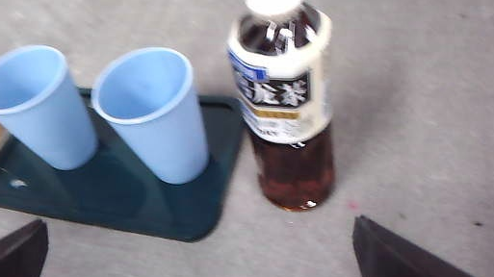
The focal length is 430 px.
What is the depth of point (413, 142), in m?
0.380
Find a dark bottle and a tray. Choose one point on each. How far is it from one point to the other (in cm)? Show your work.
Dark bottle: pixel (284, 81), depth ≈ 24.7 cm
Tray: pixel (111, 187), depth ≈ 42.2 cm
Offset in the image plane ≈ 15.9 cm
Depth offset = 42.2 - 24.7 = 17.5 cm
Straight-line distance = sqrt(offset in the image plane^2 + depth offset^2) = sqrt(15.9^2 + 17.5^2) = 23.6 cm
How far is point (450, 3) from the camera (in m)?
0.473
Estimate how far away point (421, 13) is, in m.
0.473
